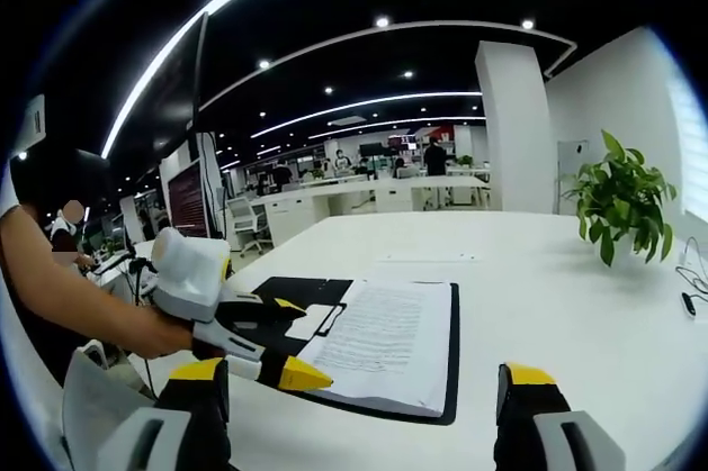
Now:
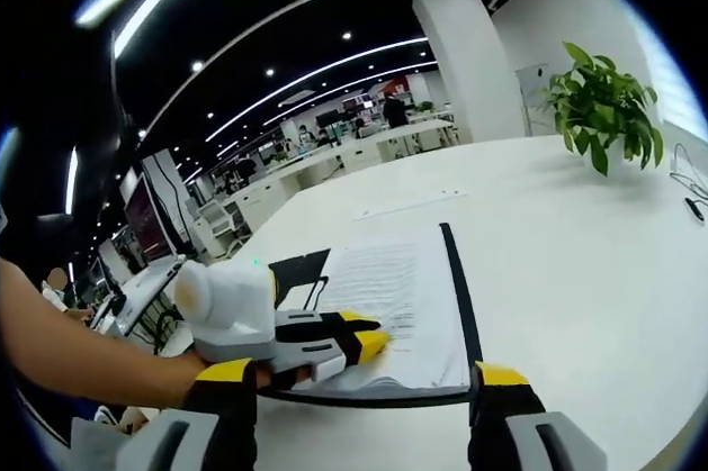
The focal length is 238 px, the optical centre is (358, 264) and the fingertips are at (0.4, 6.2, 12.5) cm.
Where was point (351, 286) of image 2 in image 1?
[364, 315]
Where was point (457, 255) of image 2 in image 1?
[458, 312]
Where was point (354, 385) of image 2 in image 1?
[351, 393]
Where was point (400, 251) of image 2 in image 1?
[411, 297]
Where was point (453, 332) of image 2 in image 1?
[440, 370]
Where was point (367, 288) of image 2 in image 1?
[377, 320]
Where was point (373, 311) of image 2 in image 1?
[378, 340]
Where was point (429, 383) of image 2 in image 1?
[417, 402]
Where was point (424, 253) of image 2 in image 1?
[431, 304]
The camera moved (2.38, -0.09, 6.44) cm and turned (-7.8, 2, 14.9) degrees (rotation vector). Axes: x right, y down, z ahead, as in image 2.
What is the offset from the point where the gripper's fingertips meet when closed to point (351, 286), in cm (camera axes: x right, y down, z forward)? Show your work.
In image 1: (364, 315)
Lens distortion: too large to triangulate
Depth ≈ 34.4 cm
Right of the camera = (x - centre x) · depth / focal length = (351 - 358) · 34.4 / 238 = -1.0 cm
Down from the camera = (y - centre y) · depth / focal length = (286 - 264) · 34.4 / 238 = 3.2 cm
Offset = (right, down, depth) - fingertips = (-1.0, 3.2, 34.4) - (0.4, 6.2, 12.5) = (-1.4, -3.0, 21.9) cm
Would the fingertips close on that exact spot? no
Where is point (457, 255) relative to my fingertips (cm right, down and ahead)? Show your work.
In image 1: (458, 312)
Lens distortion: small
Corrected for the turn = (458, 312) rotated by (7.8, -2, -14.9) degrees = (452, 253)
Shift in x = 452 - 457 = -5 px, too small to triangulate
Depth ≈ 32.5 cm
Right of the camera ≈ 14.4 cm
Down from the camera ≈ -1.3 cm
Offset = (right, down, depth) - fingertips = (14.4, -1.3, 32.5) - (0.4, 6.2, 12.5) = (14.0, -7.5, 20.0) cm
Would the fingertips close on that exact spot? no
